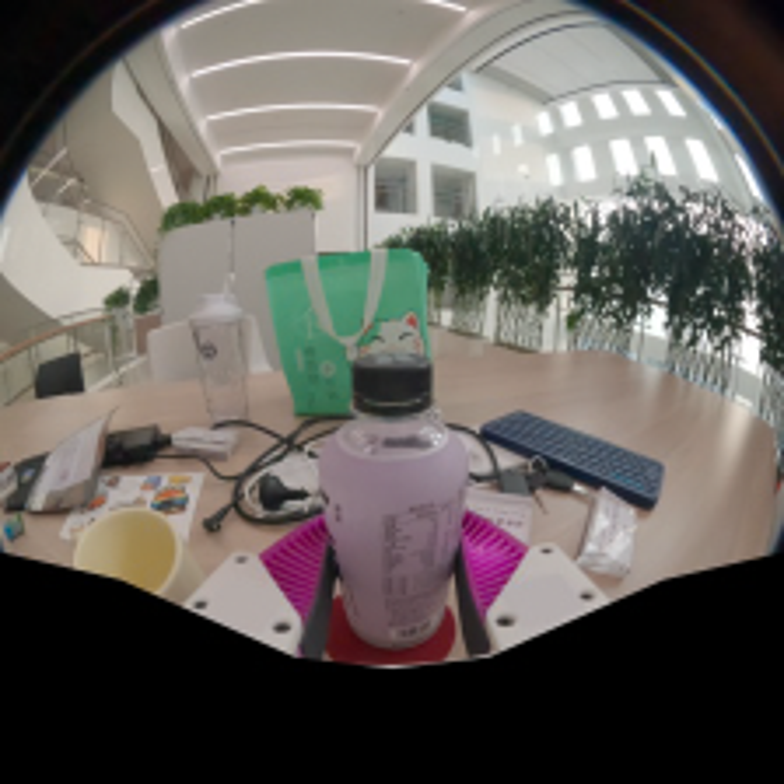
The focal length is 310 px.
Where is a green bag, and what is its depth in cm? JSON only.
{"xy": [327, 313], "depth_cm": 44.1}
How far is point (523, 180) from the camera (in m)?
3.71
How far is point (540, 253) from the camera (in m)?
2.43
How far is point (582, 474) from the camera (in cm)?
30.2
